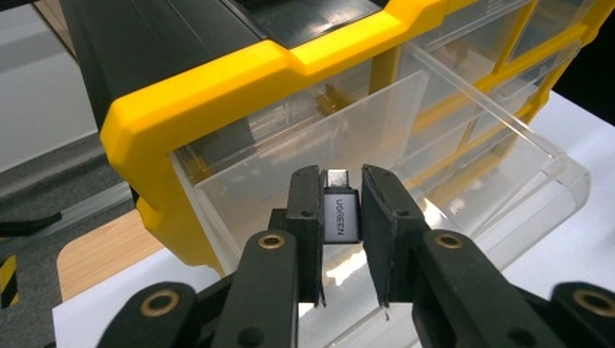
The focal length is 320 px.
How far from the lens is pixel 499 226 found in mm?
95

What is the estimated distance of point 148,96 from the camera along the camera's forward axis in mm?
104

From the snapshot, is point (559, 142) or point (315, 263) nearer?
point (315, 263)

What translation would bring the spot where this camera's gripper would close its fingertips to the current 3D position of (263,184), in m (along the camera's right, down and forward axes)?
(-0.029, -0.002, 0.017)

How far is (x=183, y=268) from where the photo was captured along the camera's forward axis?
39.2 cm

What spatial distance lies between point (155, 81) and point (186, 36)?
2.7cm

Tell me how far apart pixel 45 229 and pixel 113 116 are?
54.39 inches

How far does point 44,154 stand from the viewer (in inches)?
48.86

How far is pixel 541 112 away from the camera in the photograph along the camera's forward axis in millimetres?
511

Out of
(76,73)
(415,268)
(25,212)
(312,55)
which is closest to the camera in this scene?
(415,268)

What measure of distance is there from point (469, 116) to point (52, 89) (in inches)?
54.56

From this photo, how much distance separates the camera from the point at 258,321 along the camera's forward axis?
50 mm

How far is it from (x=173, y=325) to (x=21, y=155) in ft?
5.194

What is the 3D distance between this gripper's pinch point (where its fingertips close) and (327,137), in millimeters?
30

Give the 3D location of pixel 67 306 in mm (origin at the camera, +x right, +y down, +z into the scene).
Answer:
(-287, 160, 373)

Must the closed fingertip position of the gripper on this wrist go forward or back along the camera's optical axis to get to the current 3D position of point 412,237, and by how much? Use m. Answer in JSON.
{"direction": "back", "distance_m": 0.037}

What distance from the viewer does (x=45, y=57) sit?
3.349 feet

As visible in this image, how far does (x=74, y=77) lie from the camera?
3.615ft

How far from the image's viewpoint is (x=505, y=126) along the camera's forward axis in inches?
4.80

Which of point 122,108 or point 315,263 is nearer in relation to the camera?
point 315,263

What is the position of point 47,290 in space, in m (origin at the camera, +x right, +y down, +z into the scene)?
(-0.854, 0.386, 1.024)

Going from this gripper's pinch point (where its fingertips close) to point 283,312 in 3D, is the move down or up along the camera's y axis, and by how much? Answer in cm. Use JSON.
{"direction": "down", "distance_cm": 1.7}

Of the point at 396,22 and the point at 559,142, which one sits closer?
the point at 396,22

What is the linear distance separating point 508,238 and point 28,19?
4.346 feet

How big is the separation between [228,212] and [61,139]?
1.463m

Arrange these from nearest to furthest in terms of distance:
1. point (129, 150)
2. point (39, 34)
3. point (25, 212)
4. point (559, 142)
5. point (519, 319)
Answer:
point (519, 319) < point (129, 150) < point (559, 142) < point (39, 34) < point (25, 212)

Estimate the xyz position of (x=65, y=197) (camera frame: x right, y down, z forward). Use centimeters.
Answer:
(-94.0, 9.6, 121.4)
